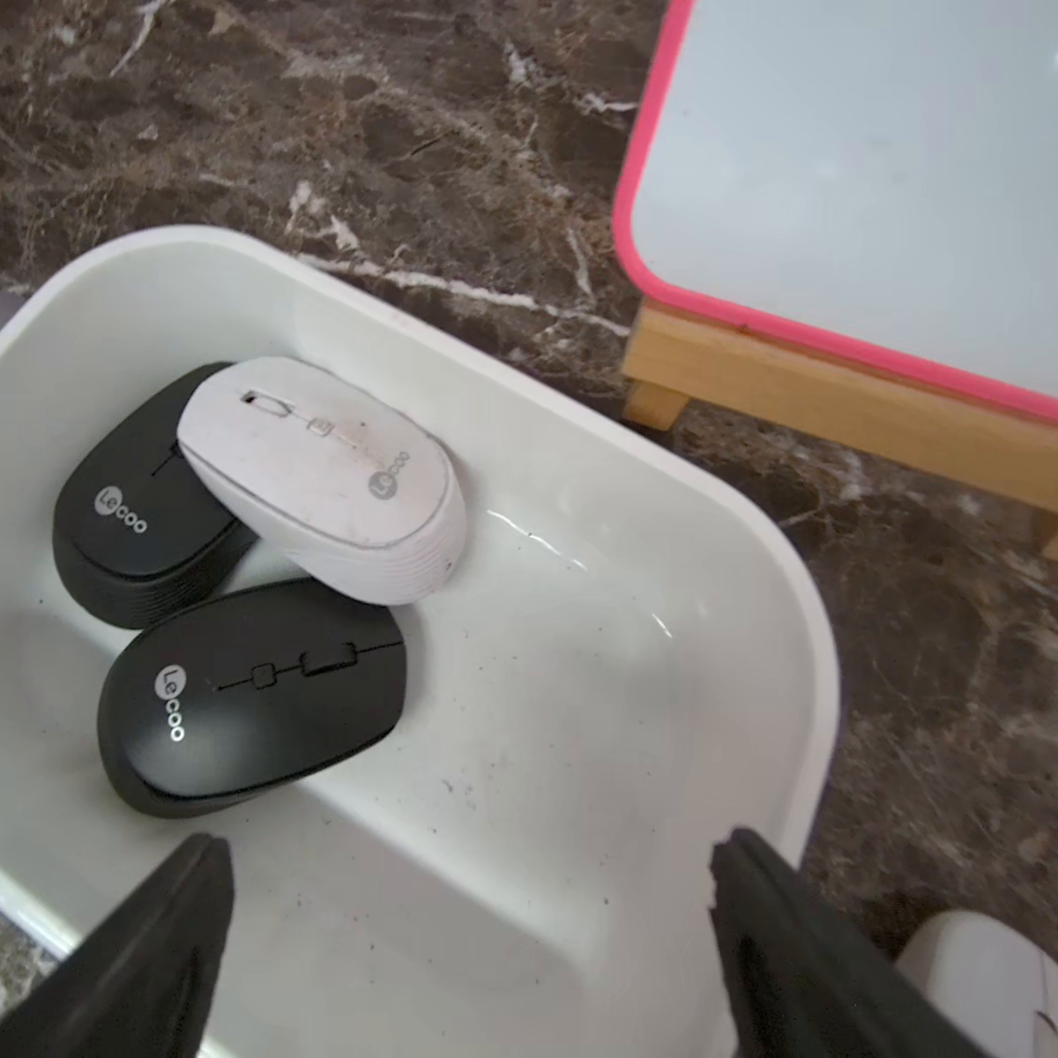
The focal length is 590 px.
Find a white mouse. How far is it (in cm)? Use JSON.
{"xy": [326, 478], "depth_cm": 18.1}
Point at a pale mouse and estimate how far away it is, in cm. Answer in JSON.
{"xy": [997, 990], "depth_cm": 16.2}
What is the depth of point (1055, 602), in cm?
21.3
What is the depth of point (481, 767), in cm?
19.8
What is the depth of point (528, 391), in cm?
16.7
